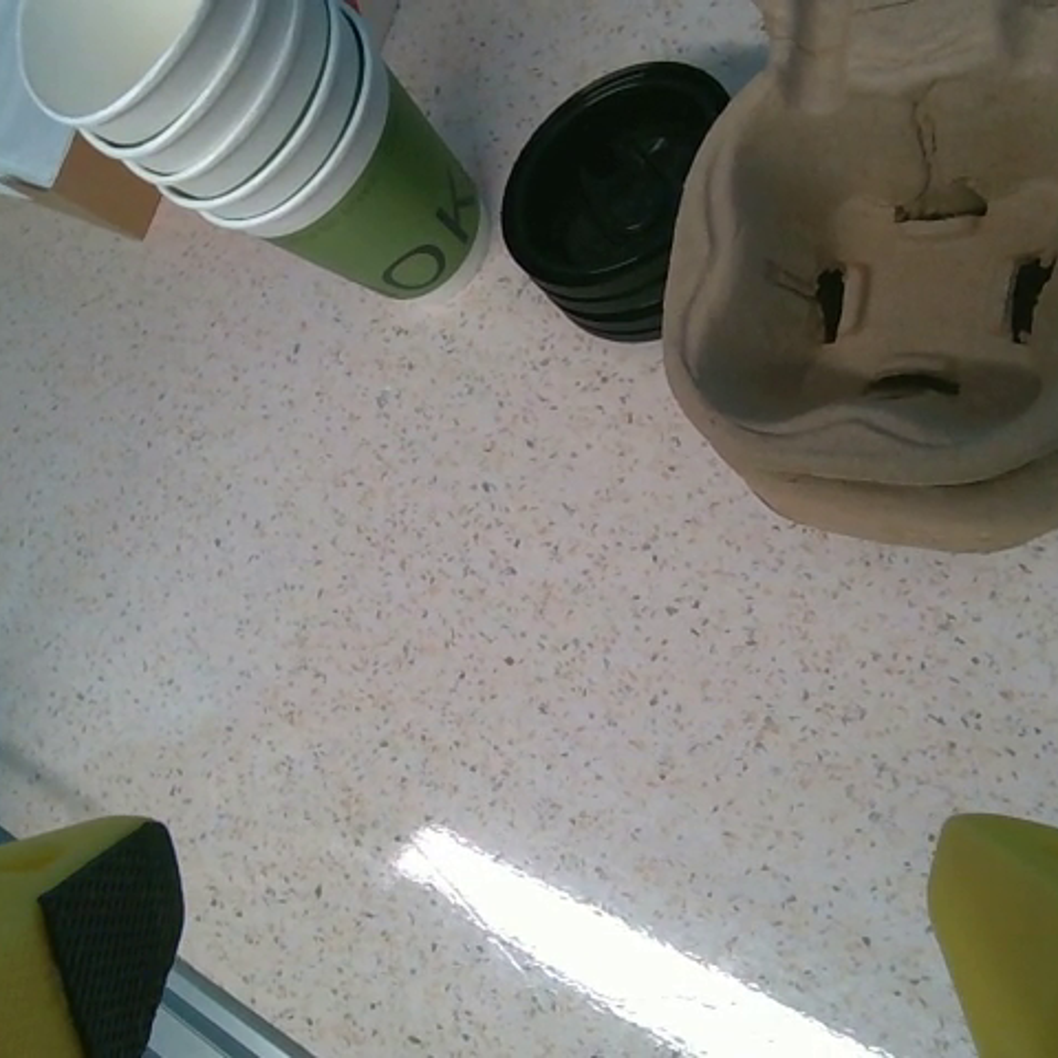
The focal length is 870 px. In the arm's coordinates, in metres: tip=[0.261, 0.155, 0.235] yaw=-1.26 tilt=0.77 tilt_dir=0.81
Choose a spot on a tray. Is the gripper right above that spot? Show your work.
Tray: at (929, 265)
Spot straight below the gripper: (831, 753)
Error right in the image ≈ 0.046 m
Error up in the image ≈ 0.129 m
Image right, in the arm's axes = (cos(yaw), sin(yaw)) = (cos(-1.26), sin(-1.26)) = (0.306, -0.952)
Image up, in the arm's axes = (-sin(yaw), cos(yaw)) = (0.952, 0.306)
Move = error right × image right + error up × image up = 0.046 × (0.306, -0.952) + 0.129 × (0.952, 0.306) = (0.137, -0.004) m
Target = tip + move = (0.261, 0.155) + (0.137, -0.004) = (0.398, 0.151) m
Distance to move = √(0.137² + (-0.004)²) = 0.137 m
Lined up (within 0.02 m)? 0.137 ≥ 0.02, so no
